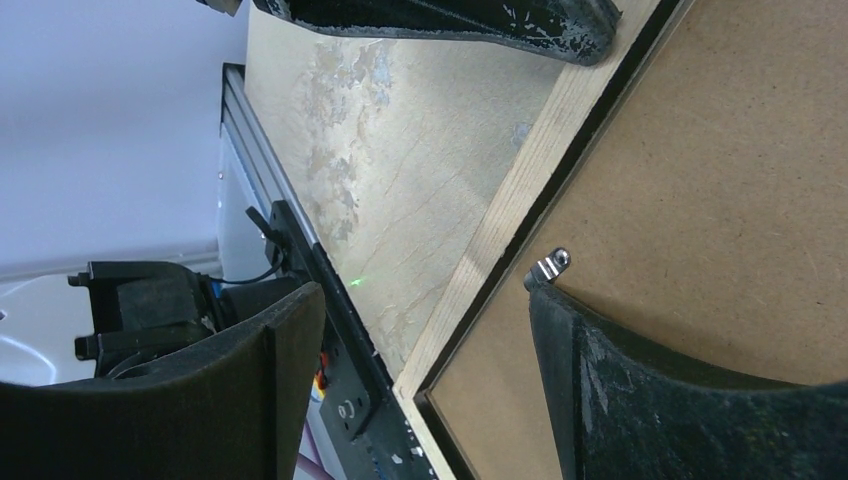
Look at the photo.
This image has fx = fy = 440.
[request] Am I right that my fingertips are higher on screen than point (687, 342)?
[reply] Yes.
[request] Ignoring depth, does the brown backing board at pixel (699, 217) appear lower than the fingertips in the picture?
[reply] No.
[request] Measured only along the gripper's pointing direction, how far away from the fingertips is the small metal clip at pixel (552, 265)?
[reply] 0.005 meters or so.
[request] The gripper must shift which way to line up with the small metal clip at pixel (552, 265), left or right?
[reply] Right, no doubt.
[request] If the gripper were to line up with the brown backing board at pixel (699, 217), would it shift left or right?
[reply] Right.
